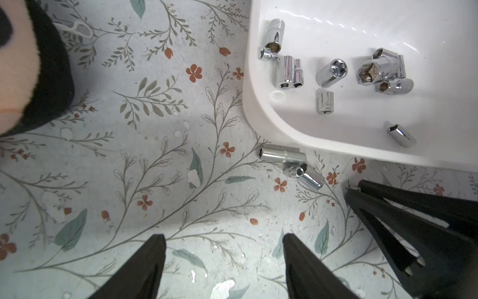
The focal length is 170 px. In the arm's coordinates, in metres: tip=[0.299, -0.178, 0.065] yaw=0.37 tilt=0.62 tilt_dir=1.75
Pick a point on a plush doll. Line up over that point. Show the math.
Plush doll: at (37, 87)
Spot straight below the gripper: (219, 215)
Gap right in the picture ≈ -0.113 m
Gap up in the picture ≈ 0.084 m
Picture right, in the arm's axes = (cos(yaw), sin(yaw)) = (cos(0.37), sin(0.37)) = (0.932, 0.362)
Picture up, in the arm's axes = (-sin(yaw), cos(yaw)) = (-0.362, 0.932)
Move = gap right × picture right + gap up × picture up = -0.113 × (0.932, 0.362) + 0.084 × (-0.362, 0.932) = (-0.136, 0.037) m
New position = tip + move = (0.299, -0.178) + (-0.136, 0.037) = (0.163, -0.141) m
Distance to move = √((-0.136)² + 0.037²) = 0.141 m
Lined up before moving (within 0.02 m)? 0.141 ≥ 0.02, so no
